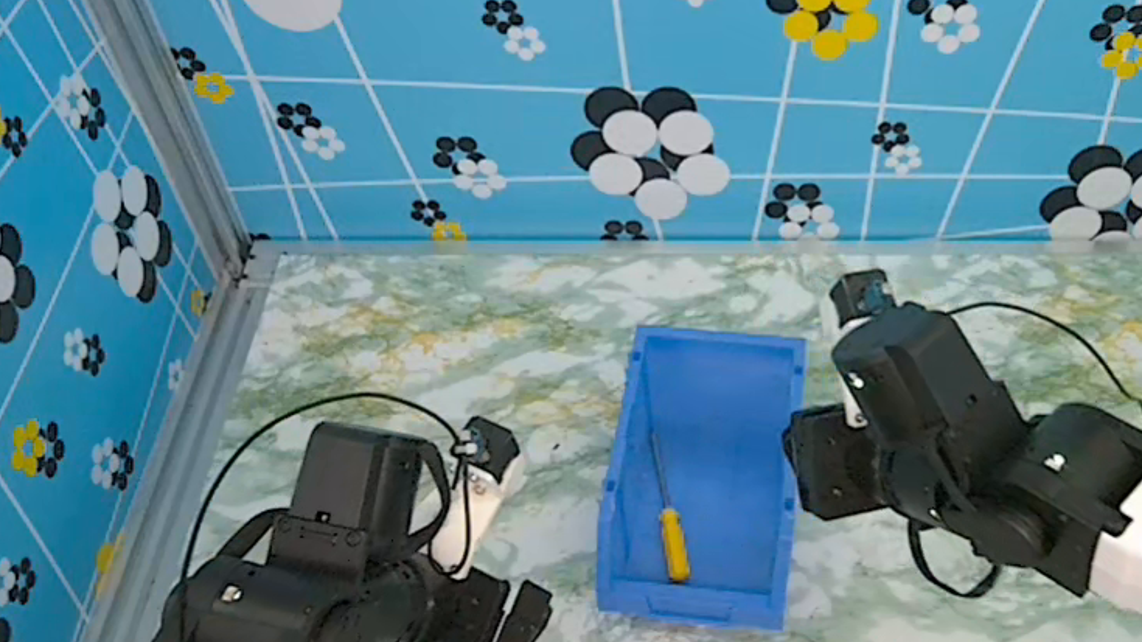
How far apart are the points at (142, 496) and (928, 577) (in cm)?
79.5
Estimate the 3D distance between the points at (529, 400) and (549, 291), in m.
0.140
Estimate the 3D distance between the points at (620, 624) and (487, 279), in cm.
42.4
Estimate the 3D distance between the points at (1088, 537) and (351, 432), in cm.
36.5
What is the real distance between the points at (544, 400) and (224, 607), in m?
0.589
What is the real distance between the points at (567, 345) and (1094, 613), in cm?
55.0
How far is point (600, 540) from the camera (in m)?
0.894
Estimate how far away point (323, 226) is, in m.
1.254
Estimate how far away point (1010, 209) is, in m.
1.237
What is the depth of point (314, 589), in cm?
52.9
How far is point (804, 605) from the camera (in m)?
0.963
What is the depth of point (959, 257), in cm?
122.1
